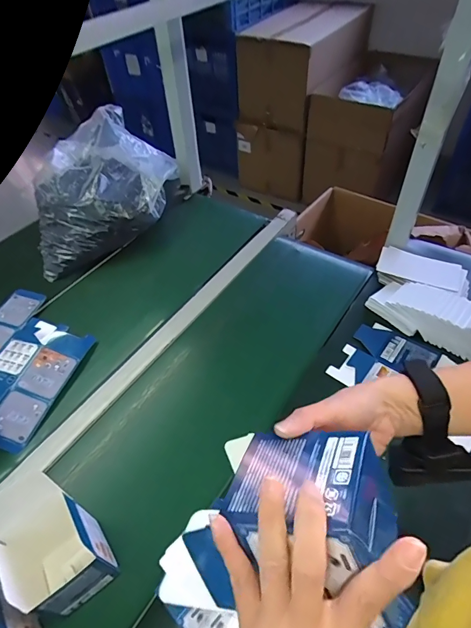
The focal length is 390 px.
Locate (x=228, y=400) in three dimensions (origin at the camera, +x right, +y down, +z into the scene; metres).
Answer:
(-0.012, 0.155, 0.691)

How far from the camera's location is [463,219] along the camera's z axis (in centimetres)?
186.2

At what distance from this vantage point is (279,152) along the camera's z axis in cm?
188.3

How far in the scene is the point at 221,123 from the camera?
193.6 centimetres

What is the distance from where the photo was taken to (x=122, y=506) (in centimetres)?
56.8

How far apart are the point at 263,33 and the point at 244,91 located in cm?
24.7

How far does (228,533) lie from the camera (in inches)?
9.53

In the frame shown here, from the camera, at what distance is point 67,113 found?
2388mm

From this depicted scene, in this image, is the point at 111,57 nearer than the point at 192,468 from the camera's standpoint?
No

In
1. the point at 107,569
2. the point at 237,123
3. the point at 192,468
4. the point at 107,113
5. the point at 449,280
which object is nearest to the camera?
the point at 107,569

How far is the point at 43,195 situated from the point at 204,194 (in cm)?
40.0

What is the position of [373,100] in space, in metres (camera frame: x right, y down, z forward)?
(0.575, -0.892, 1.612)

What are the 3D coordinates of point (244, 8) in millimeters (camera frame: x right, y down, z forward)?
(37, -1207, 1529)

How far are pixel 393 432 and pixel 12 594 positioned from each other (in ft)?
1.383

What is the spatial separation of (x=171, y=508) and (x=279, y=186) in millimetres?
1790

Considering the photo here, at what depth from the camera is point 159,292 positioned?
3.465 ft

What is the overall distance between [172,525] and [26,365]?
1.216ft

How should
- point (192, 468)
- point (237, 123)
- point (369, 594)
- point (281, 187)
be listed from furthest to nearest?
point (281, 187)
point (237, 123)
point (192, 468)
point (369, 594)

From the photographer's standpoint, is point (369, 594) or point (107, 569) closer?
point (369, 594)

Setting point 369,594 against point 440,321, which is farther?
point 440,321

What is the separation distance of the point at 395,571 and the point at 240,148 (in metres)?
1.996

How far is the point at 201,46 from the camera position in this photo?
1.705 m

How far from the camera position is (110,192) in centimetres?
82.9
